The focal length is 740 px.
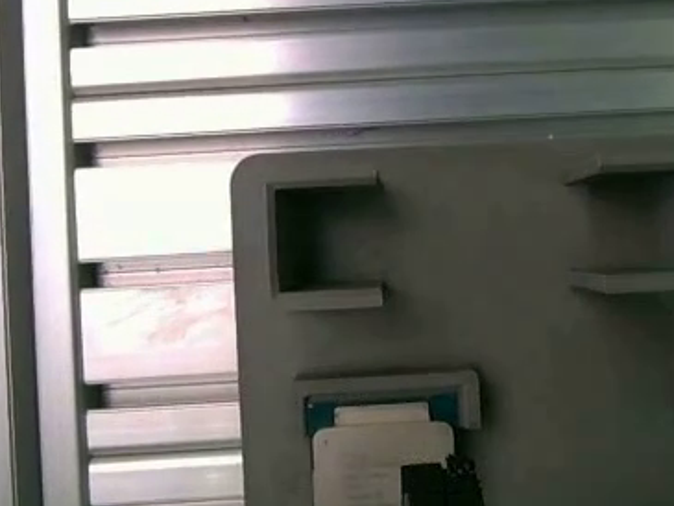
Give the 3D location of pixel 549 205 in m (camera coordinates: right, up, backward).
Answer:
(0.069, 0.015, -0.233)

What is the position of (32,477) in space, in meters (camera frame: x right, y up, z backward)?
(-0.099, -0.073, -0.253)

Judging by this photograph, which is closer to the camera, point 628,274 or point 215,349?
point 628,274

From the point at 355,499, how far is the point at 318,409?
2.9cm

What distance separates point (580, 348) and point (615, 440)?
0.032m

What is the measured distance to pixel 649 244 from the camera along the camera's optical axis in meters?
0.229

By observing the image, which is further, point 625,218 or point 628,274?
point 625,218

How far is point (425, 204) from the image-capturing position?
0.773 feet

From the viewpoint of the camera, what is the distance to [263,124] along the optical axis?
24.5cm

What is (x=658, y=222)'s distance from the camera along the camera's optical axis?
0.222 metres

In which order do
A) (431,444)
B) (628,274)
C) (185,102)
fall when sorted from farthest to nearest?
1. (185,102)
2. (431,444)
3. (628,274)

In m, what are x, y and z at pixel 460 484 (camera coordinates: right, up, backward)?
(0.025, -0.047, -0.149)

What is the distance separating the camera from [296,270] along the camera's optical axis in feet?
0.751

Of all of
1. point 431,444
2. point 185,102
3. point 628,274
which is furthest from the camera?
point 185,102

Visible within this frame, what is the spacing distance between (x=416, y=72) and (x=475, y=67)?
0.065 ft

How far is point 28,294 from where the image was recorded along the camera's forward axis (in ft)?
0.823

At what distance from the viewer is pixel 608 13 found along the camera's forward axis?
0.778ft

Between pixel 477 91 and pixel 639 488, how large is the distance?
0.140 m

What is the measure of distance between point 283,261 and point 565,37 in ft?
0.400

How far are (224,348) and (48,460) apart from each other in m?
0.068

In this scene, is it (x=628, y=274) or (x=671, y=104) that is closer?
(x=628, y=274)

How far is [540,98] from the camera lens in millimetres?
239

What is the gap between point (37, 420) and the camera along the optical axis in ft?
0.828
